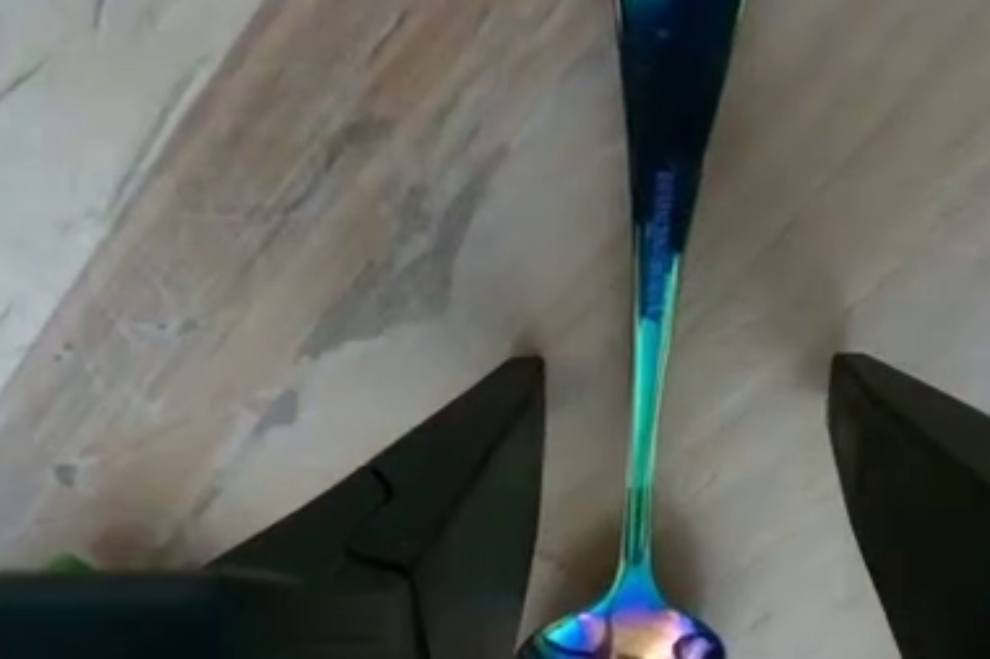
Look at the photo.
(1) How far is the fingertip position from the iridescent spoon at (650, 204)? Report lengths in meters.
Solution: 0.026 m.
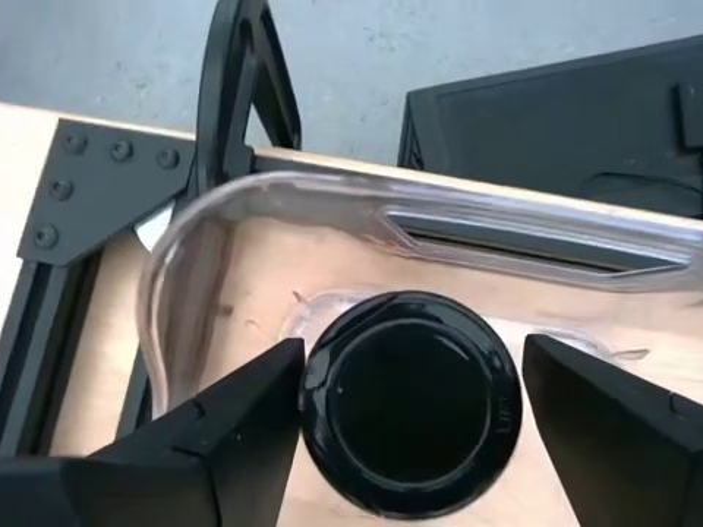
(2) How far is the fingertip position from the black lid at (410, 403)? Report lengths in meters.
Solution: 0.021 m.
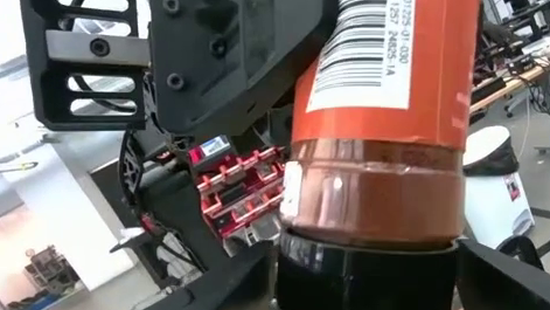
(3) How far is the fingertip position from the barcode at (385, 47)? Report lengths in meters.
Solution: 0.056 m.
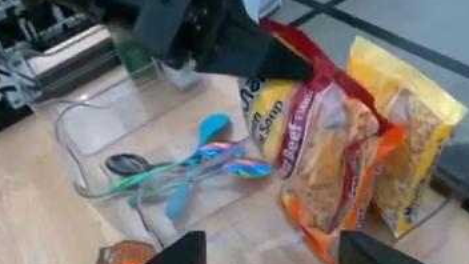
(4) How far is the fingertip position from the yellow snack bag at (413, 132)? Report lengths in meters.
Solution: 0.269 m.
